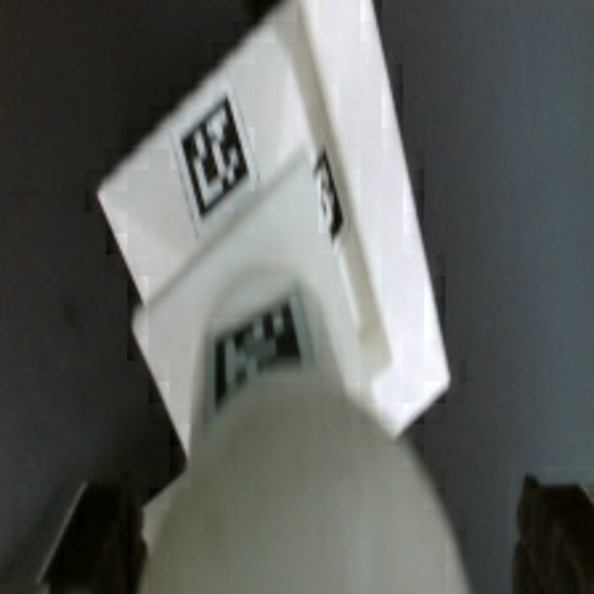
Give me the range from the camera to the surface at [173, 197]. The z-distance from the camera to the surface at [173, 197] is 6.2 in.
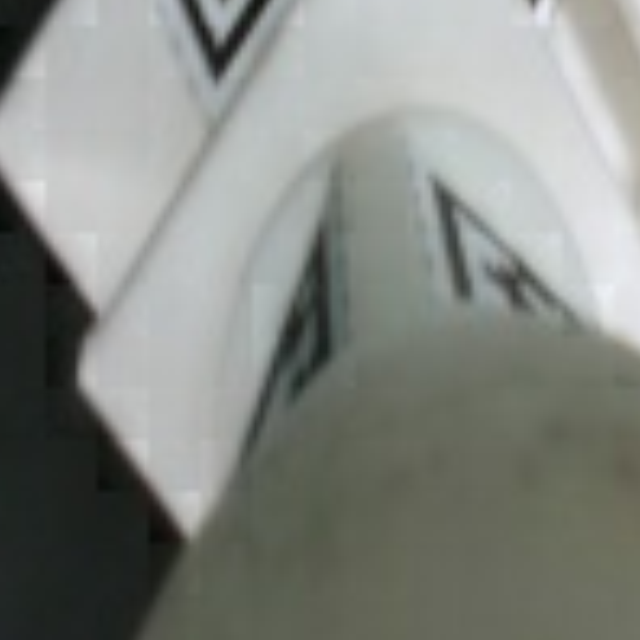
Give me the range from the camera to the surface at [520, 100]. The z-distance from the camera to the surface at [520, 100] is 4.8 in.
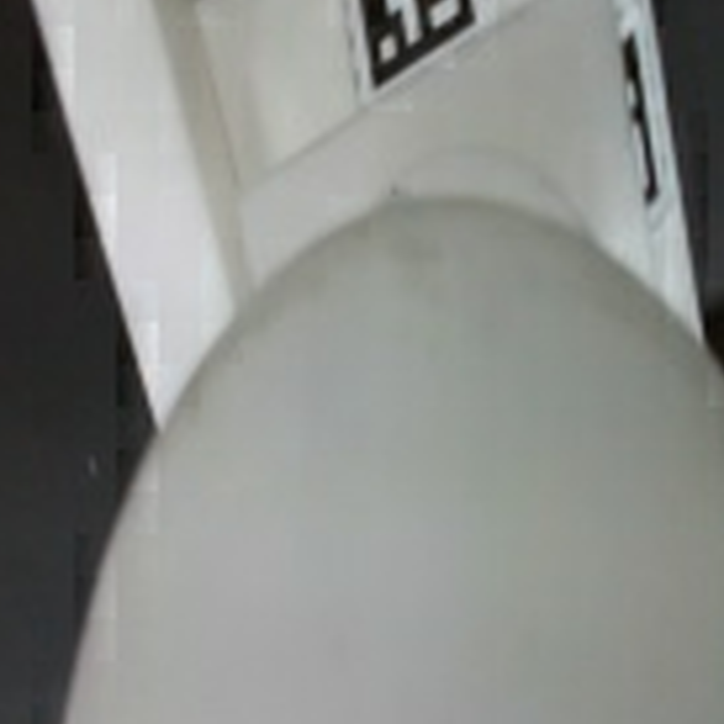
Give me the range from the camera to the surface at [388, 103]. The z-distance from the camera to the surface at [388, 103] is 4.6 in.
